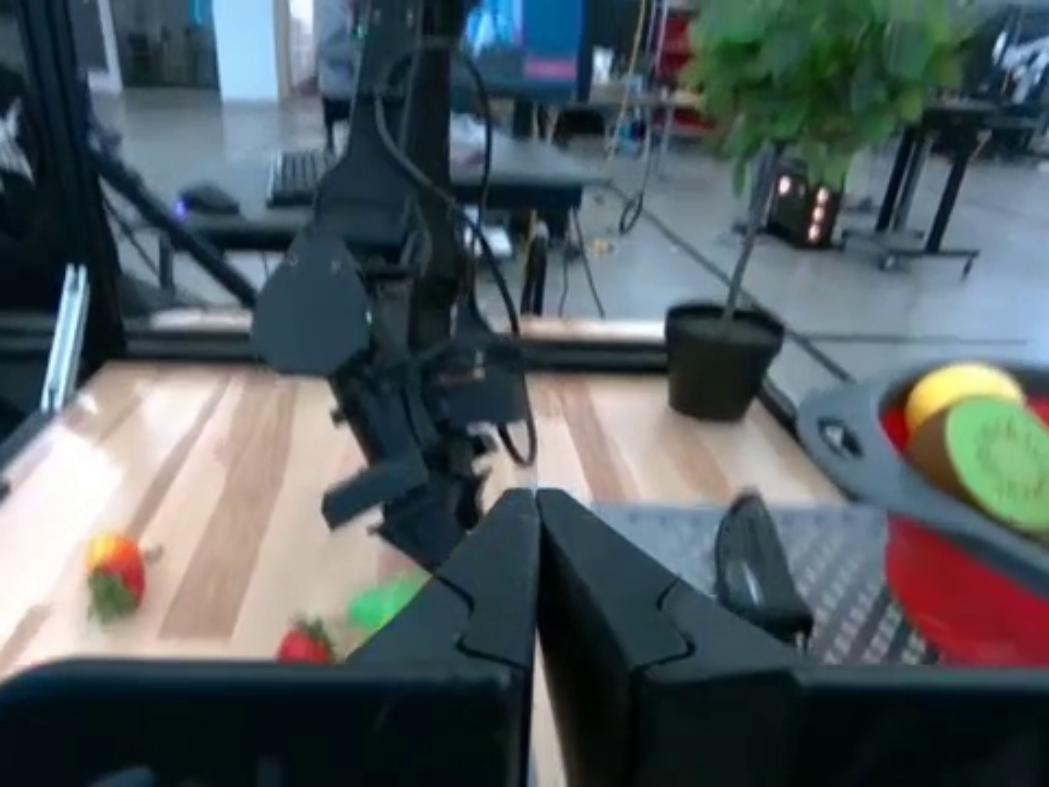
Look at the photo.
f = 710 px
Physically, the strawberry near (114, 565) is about 0.054m in length.
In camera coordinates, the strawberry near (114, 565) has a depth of 0.454m.
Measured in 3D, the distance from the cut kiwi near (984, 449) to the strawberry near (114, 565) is 0.465m.
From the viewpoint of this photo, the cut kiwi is 0.240m away.
